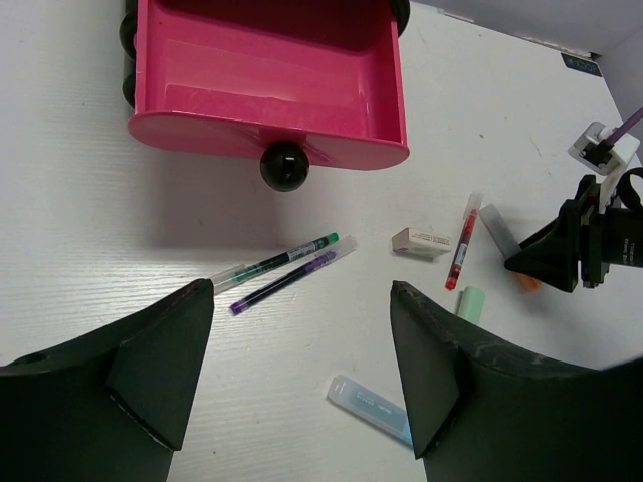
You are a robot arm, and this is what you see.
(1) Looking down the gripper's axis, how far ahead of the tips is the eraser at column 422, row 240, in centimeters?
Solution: Estimated 17.8 centimeters.
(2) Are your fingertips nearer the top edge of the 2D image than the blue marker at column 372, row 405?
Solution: Yes.
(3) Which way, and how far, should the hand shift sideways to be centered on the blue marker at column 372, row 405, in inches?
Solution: From here, 2.2 inches right.
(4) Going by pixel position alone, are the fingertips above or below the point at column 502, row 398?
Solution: In the image, the fingertips are above the point at column 502, row 398.
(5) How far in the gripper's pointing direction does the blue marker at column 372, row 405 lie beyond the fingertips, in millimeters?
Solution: 28 millimeters ahead.
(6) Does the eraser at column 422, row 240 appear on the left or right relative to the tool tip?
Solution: My answer: right.
